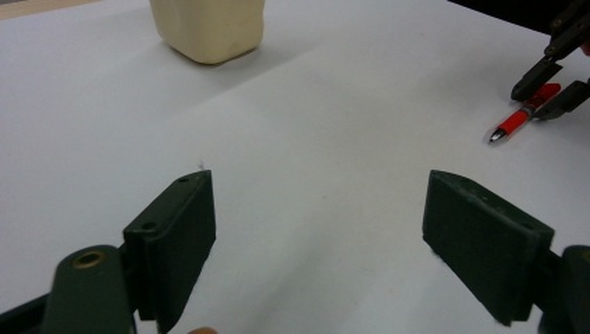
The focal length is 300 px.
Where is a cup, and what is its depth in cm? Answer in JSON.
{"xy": [210, 28], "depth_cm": 24.6}
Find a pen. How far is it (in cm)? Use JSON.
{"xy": [522, 114], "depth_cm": 26.2}
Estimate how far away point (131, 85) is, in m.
0.25
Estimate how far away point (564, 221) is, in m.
0.20
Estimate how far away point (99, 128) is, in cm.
21.2
